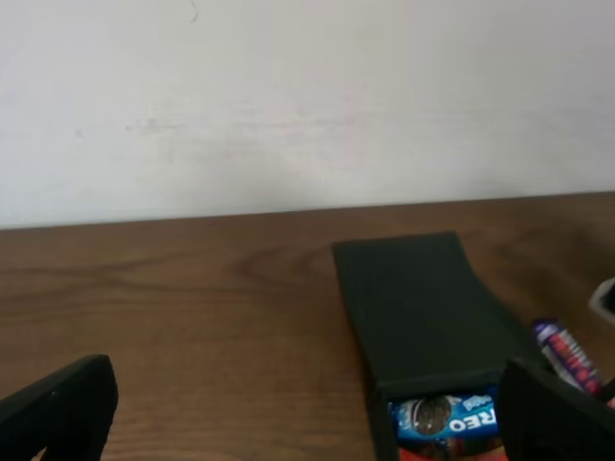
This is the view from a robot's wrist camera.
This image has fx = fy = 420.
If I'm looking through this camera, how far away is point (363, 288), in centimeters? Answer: The depth is 57.7 cm.
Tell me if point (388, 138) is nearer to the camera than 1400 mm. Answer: Yes
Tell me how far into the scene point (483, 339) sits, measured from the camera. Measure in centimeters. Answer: Around 48.6 cm.
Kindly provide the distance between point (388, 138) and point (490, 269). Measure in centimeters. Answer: Just about 24.7 cm.
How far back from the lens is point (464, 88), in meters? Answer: Roughly 0.583 m.
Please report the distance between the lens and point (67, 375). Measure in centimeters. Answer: Around 7.9 cm.
